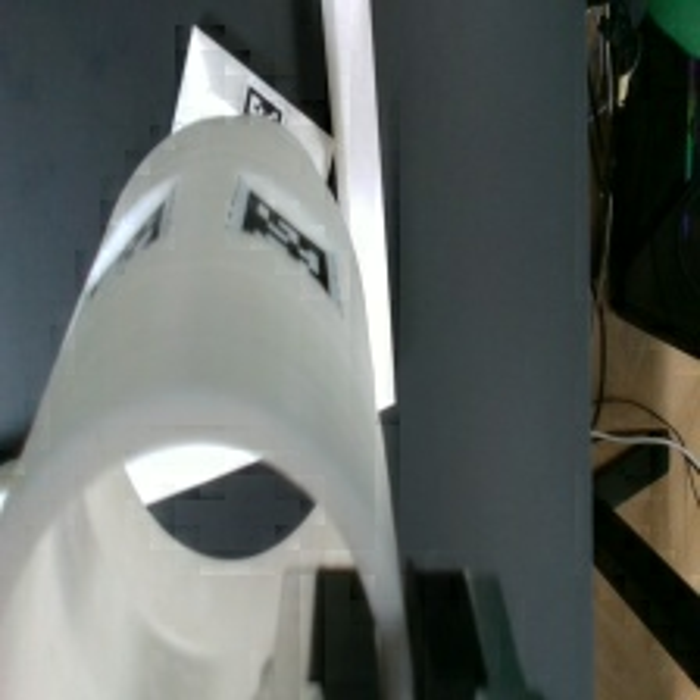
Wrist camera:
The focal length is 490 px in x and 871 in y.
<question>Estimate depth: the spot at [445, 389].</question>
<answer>34.6cm</answer>
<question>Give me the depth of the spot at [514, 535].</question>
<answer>37.7cm</answer>
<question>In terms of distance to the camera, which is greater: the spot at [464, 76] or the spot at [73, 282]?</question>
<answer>the spot at [464, 76]</answer>
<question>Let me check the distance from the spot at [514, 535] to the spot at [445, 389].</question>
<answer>9.2cm</answer>
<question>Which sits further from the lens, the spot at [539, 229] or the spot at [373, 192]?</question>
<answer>the spot at [539, 229]</answer>
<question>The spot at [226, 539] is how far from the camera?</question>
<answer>31.9cm</answer>
